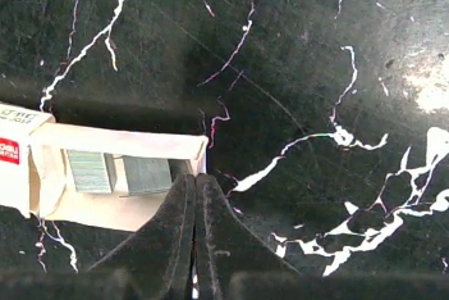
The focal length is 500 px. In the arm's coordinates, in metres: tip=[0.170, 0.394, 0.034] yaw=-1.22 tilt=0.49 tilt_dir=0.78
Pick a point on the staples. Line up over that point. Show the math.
Staples: pixel (120, 173)
Where the gripper would land: (208, 163)
Offset right in the image ≈ -0.026 m
Offset up in the image ≈ -0.001 m
Image right, in the arm's axes = (cos(yaw), sin(yaw)) = (cos(-1.22), sin(-1.22)) = (0.344, -0.939)
Image up, in the arm's axes = (-sin(yaw), cos(yaw)) = (0.939, 0.344)
Move = offset right × image right + offset up × image up = -0.026 × (0.344, -0.939) + (-0.001) × (0.939, 0.344) = (-0.010, 0.024) m
New position = tip + move = (0.170, 0.394) + (-0.010, 0.024) = (0.160, 0.418) m
Length of the move = √((-0.010)² + 0.024²) = 0.026 m
Already lined up (within 0.02 m)? 0.026 ≥ 0.02, so no
